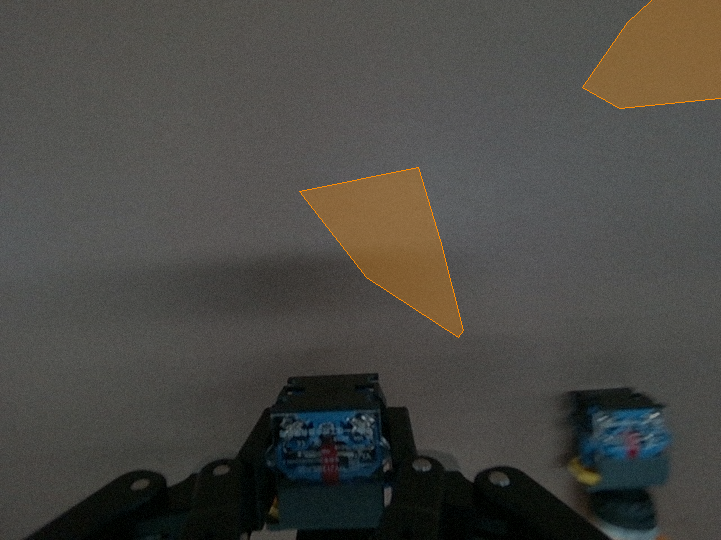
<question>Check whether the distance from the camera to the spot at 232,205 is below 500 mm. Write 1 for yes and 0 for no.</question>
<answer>1</answer>
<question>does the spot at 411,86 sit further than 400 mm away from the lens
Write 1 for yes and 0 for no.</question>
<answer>0</answer>
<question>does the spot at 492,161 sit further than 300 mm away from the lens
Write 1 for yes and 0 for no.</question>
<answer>0</answer>
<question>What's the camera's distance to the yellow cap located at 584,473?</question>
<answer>207 mm</answer>
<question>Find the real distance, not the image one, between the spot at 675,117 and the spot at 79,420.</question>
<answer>344 mm</answer>
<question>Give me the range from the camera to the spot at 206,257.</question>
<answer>224 mm</answer>
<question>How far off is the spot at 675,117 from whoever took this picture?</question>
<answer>211 mm</answer>
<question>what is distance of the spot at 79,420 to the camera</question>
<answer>233 mm</answer>
